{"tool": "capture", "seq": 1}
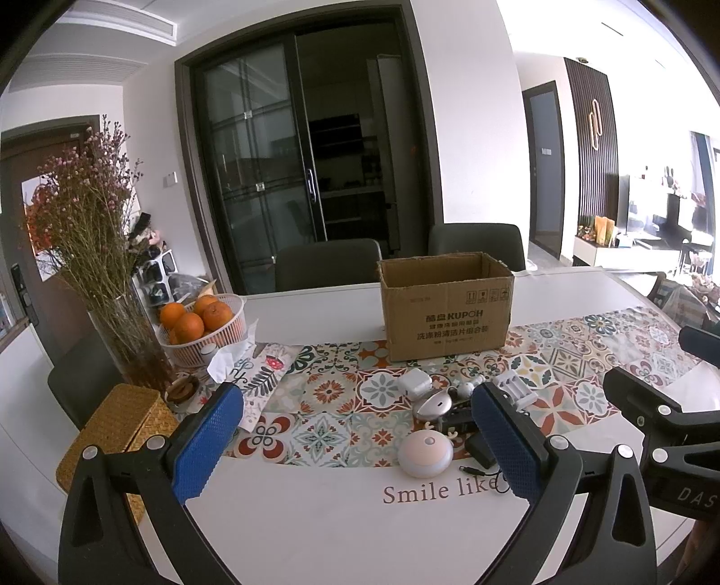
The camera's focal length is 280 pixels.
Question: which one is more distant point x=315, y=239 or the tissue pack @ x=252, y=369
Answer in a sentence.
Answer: Ranking point x=315, y=239 and the tissue pack @ x=252, y=369 by depth, the farther comes out as point x=315, y=239.

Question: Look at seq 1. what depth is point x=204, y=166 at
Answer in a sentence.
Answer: The distance between the lens and point x=204, y=166 is 1.50 m.

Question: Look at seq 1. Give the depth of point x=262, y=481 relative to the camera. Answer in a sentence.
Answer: Point x=262, y=481 lies at roughly 0.32 m from the camera.

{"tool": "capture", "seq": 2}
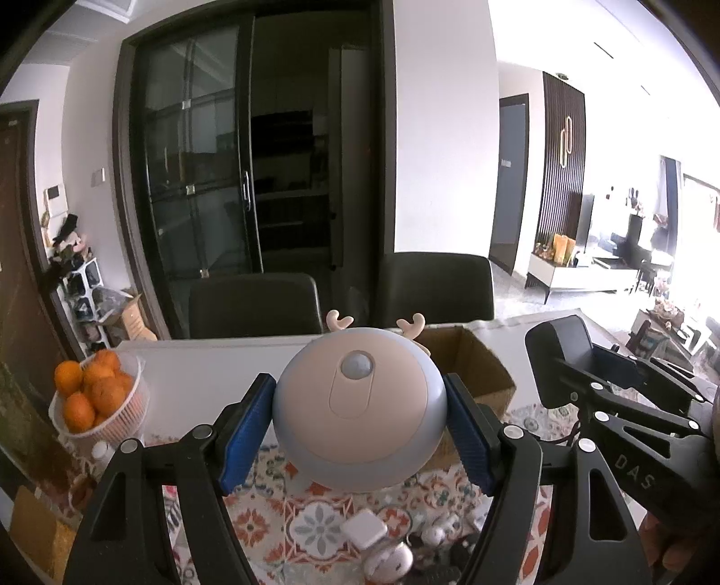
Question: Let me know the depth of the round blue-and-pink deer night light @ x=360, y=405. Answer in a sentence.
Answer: As far as I can tell, the round blue-and-pink deer night light @ x=360, y=405 is 0.09 m from the camera.

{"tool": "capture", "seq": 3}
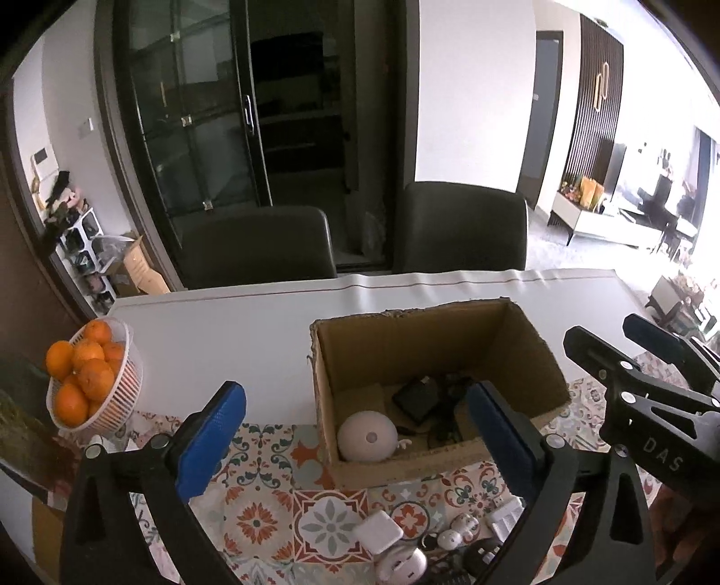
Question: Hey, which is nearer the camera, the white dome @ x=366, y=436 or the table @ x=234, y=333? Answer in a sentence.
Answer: Comparing the white dome @ x=366, y=436 with the table @ x=234, y=333, the nearer to the camera is the white dome.

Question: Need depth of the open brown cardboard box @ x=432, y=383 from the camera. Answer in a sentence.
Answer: As far as I can tell, the open brown cardboard box @ x=432, y=383 is 0.35 m from the camera.

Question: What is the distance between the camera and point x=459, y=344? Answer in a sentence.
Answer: From the viewpoint of this photo, point x=459, y=344 is 0.33 m away.

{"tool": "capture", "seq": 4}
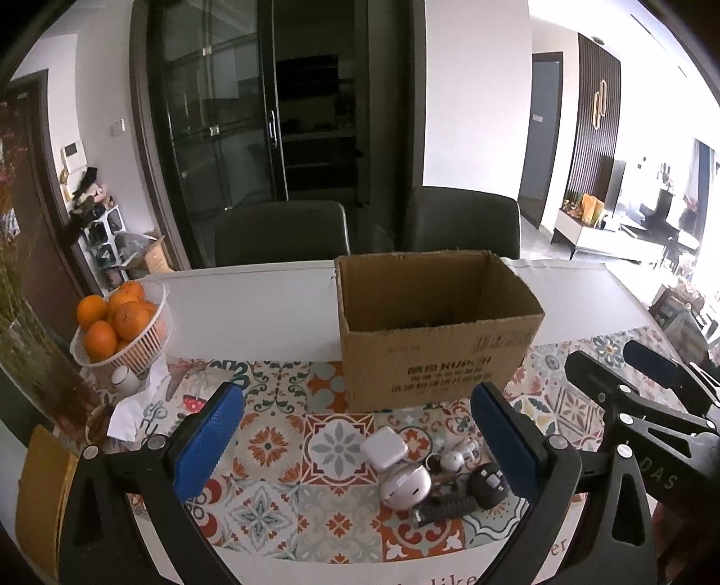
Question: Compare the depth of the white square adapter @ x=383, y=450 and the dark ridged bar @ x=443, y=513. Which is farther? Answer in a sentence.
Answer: Comparing the white square adapter @ x=383, y=450 with the dark ridged bar @ x=443, y=513, the object at greater depth is the white square adapter.

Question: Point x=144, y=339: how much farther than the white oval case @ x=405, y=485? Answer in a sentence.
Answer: In this image, point x=144, y=339 is behind the white oval case @ x=405, y=485 by roughly 0.12 m.

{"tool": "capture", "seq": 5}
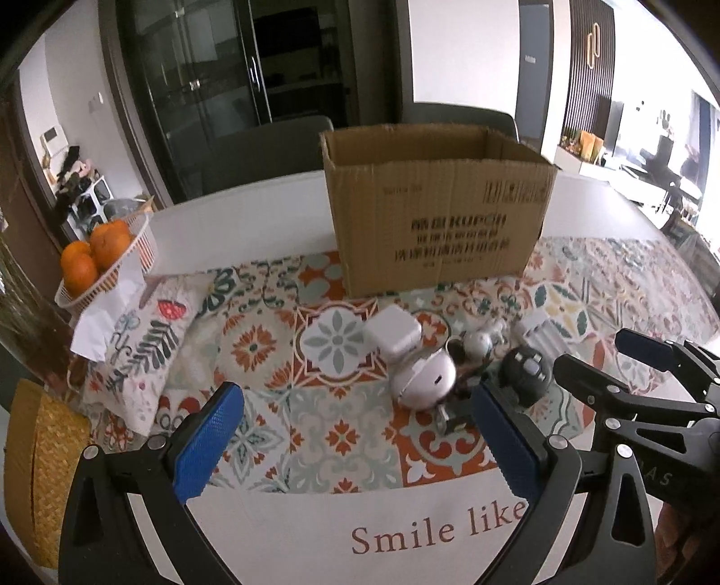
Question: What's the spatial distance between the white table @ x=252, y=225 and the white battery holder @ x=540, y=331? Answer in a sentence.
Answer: distance from the white table @ x=252, y=225 to the white battery holder @ x=540, y=331 is roughly 0.46 m

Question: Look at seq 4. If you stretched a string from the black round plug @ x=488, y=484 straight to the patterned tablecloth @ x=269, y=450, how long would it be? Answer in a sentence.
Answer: The real-world distance between the black round plug @ x=488, y=484 and the patterned tablecloth @ x=269, y=450 is approximately 0.27 m.

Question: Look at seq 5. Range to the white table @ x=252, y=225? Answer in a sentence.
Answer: The depth of the white table @ x=252, y=225 is 0.44 m.

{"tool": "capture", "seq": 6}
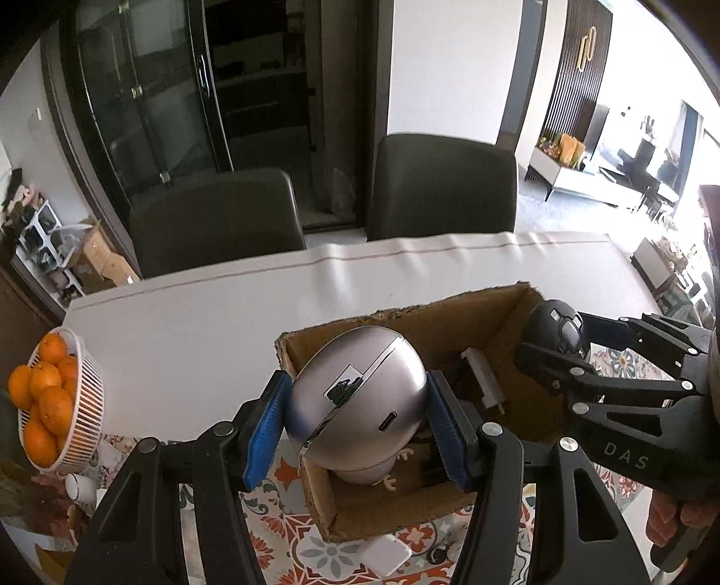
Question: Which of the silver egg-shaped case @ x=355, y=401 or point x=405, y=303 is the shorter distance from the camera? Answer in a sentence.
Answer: Of the silver egg-shaped case @ x=355, y=401 and point x=405, y=303, nearest the camera position is the silver egg-shaped case @ x=355, y=401.

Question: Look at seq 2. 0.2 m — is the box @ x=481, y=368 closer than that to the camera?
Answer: no

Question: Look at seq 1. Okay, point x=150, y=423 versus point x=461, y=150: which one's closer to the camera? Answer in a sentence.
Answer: Comparing how far point x=150, y=423 and point x=461, y=150 are from the camera, the nearer is point x=150, y=423.

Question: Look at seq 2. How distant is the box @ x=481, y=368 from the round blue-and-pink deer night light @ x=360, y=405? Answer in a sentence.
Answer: A string stretched from the round blue-and-pink deer night light @ x=360, y=405 to the box @ x=481, y=368 would measure 0.32 m.

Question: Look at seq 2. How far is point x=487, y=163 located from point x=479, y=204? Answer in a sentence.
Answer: The distance from point x=487, y=163 to point x=479, y=204 is 0.25 m.

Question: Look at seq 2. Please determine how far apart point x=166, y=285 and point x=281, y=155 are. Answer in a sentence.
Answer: Measured in 3D, the distance from point x=166, y=285 to point x=281, y=155 is 1.57 m.

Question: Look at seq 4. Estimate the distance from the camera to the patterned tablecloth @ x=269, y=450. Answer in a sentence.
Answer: Seen from the camera, the patterned tablecloth @ x=269, y=450 lies at a depth of 0.31 m.

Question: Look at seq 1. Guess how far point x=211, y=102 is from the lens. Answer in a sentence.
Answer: The scene depth at point x=211, y=102 is 1.28 m.

